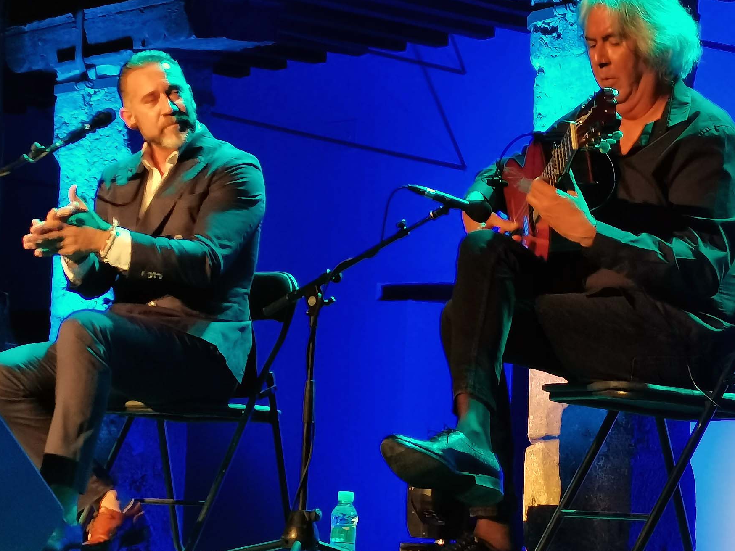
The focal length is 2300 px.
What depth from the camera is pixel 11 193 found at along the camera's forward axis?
13.8 m

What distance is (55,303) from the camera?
10.4 metres

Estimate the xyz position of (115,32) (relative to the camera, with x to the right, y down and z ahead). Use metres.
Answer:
(-1.17, -1.12, 10.64)

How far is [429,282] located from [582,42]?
20.9 ft

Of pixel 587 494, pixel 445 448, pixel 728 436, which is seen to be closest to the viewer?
pixel 445 448

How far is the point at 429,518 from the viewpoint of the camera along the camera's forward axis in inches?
180

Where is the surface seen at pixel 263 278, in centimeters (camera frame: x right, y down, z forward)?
(-31, 1, 690)

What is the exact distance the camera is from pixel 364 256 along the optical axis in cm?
543

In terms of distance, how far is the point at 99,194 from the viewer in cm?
690

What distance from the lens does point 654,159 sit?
4.82m

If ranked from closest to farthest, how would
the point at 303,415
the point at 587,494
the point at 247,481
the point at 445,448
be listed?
1. the point at 445,448
2. the point at 303,415
3. the point at 587,494
4. the point at 247,481

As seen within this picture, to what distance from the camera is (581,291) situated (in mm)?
4789

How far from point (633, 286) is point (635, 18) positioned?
0.73 m

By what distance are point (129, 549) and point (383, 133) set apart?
515 cm

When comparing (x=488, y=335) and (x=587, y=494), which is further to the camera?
(x=587, y=494)

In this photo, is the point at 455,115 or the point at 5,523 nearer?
the point at 5,523

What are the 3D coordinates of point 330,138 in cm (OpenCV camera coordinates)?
(-23, -85, 1429)

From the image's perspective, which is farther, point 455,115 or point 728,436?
point 455,115

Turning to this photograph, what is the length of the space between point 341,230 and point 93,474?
7534 millimetres

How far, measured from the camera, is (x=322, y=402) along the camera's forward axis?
1386cm

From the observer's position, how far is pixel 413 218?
1400 cm

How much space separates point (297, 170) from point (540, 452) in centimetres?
662

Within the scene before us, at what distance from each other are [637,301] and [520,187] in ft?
1.18
